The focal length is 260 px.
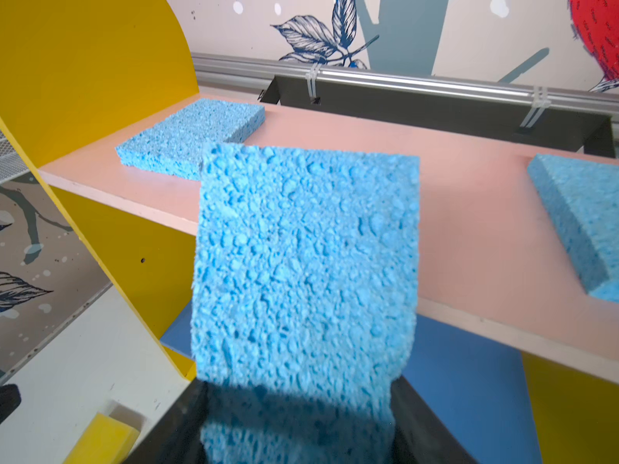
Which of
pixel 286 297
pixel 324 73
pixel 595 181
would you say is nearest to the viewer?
pixel 286 297

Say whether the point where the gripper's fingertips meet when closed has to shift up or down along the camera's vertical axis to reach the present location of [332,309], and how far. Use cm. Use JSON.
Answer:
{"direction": "up", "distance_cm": 2.5}

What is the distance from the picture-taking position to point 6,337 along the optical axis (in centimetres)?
50.3

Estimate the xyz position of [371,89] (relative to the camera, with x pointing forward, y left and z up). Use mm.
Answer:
(354, -83, 180)

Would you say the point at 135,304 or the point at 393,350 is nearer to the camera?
the point at 393,350

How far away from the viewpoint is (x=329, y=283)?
0.09 metres

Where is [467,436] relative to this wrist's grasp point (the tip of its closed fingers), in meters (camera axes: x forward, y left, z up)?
(0.216, -0.186, -0.172)

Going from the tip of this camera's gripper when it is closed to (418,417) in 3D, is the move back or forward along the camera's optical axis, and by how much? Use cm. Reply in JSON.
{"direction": "back", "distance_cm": 2.5}

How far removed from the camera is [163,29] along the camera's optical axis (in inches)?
10.59

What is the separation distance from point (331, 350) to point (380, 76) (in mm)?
364

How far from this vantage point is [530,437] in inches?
12.33

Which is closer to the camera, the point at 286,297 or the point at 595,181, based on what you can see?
the point at 286,297

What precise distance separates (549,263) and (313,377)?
0.14m

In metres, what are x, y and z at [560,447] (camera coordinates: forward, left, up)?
(0.282, -0.258, -0.208)

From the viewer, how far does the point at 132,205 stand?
0.576ft

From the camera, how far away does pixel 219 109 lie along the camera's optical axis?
25.5 cm

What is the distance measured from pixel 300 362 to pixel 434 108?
36.0 cm

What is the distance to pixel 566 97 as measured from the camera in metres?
0.30

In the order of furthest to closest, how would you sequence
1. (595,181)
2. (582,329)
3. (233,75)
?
(233,75) → (595,181) → (582,329)

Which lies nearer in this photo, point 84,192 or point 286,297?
point 286,297

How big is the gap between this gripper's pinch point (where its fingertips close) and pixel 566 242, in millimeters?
167

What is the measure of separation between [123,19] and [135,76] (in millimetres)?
43

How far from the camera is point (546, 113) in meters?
0.30

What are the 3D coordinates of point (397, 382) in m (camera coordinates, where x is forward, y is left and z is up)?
(0.083, -0.027, -0.044)

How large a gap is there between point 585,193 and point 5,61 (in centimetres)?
38.7

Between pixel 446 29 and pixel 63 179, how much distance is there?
44.6 cm

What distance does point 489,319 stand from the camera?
121 millimetres
